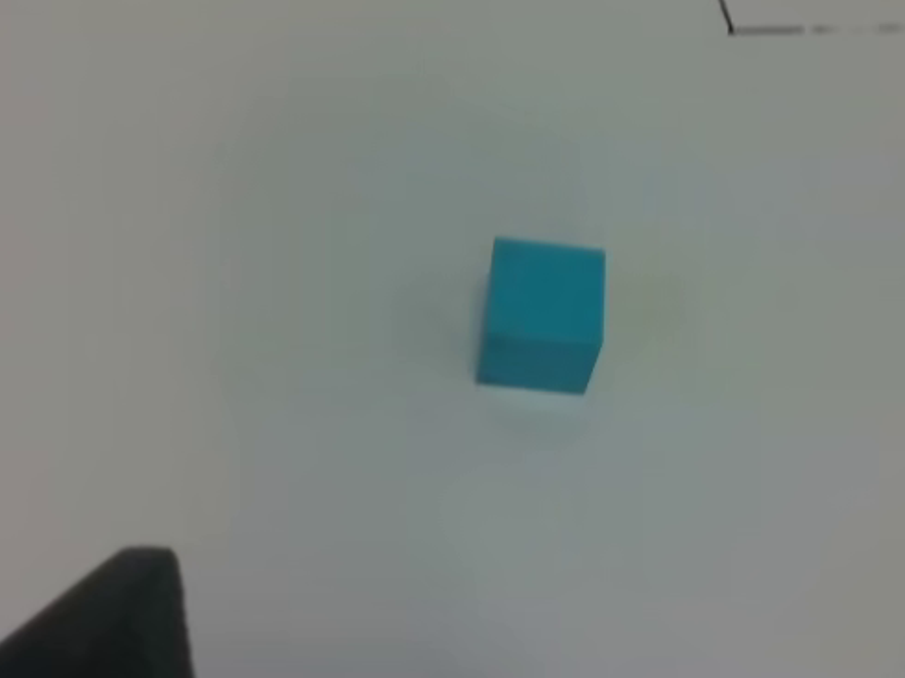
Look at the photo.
Prompt: Is the small cyan-blue plain cube at (547, 289) within 4 centimeters of the gripper's line of approach?
Response: No.

Prompt: How far off is the small cyan-blue plain cube at (547, 289) from whoever took this picture? Reply in plain English.
Response: 35.0 centimeters, roughly.

